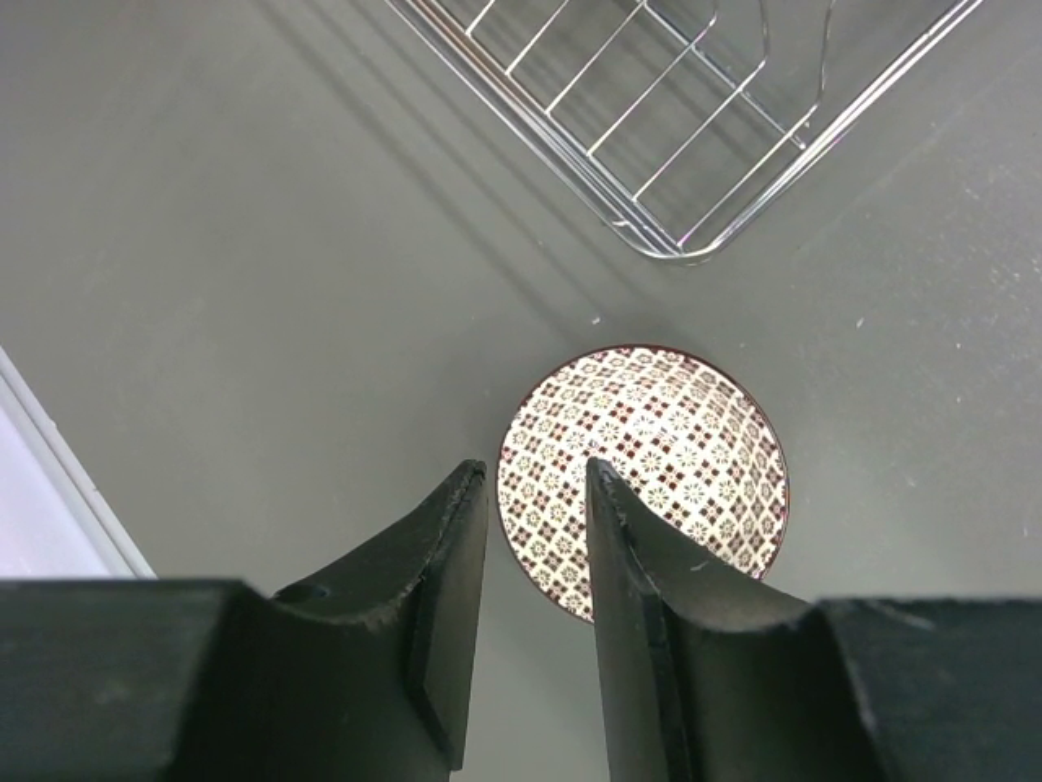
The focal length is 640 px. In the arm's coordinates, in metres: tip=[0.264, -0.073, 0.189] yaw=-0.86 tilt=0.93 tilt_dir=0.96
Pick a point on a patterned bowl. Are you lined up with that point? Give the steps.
Patterned bowl: at (678, 427)
Going straight down, the gripper lands at: (620, 446)
Error right in the picture: about 0.022 m
Error up in the picture: about 0.007 m
Picture right, in the arm's axes = (cos(yaw), sin(yaw)) = (cos(-0.86), sin(-0.86)) = (0.652, -0.758)
Picture up, in the arm's axes = (-sin(yaw), cos(yaw)) = (0.758, 0.652)
Move = error right * picture right + error up * picture up = 0.022 * (0.652, -0.758) + 0.007 * (0.758, 0.652) = (0.020, -0.012) m
New position = tip + move = (0.264, -0.073) + (0.020, -0.012) = (0.284, -0.085) m
Distance to move = sqrt(0.020^2 + (-0.012)^2) = 0.023 m
Lined up (within 0.02 m)? 0.023 >= 0.02, so no
